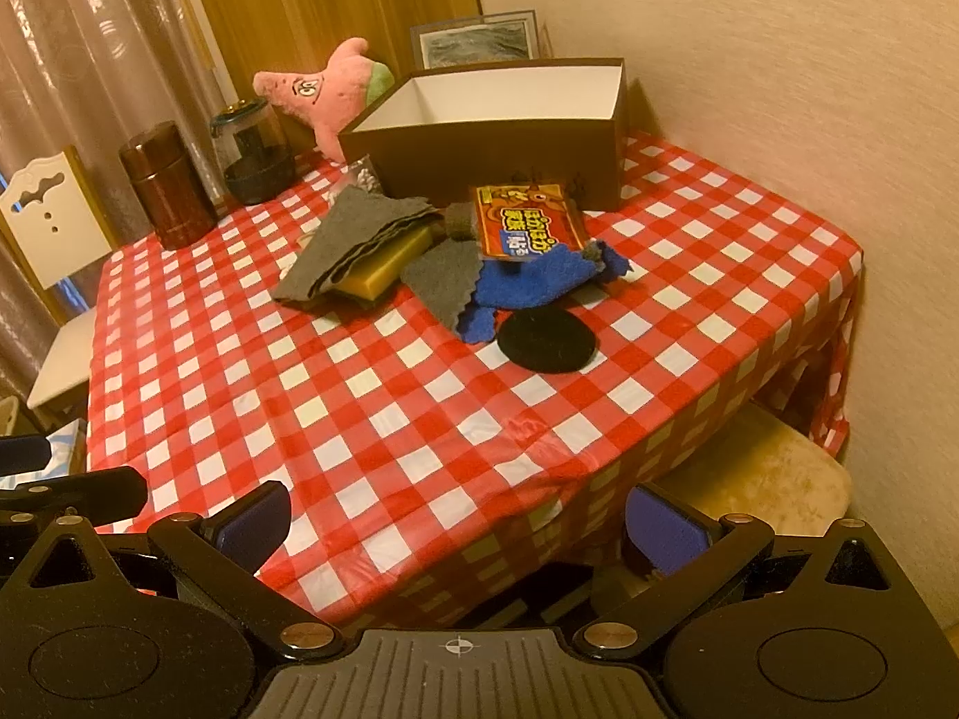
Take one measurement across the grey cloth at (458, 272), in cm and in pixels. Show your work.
Actual size ≈ 7.5 cm
Endpoints: (424, 304), (480, 253)
Size in pixels = √((480 - 424)² + (304 - 253)²) = 76 px
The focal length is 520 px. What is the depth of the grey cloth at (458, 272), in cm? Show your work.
Distance from the camera = focal length · actual size / size in pixels = 520 · 7.5 / 76 = 51.3 cm
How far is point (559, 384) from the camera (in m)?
0.408
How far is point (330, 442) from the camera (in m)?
0.418
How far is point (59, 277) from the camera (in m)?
1.280
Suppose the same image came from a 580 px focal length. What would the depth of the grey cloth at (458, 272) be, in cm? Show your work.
Distance from the camera = focal length · actual size / size in pixels = 580 · 7.5 / 76 = 57.2 cm
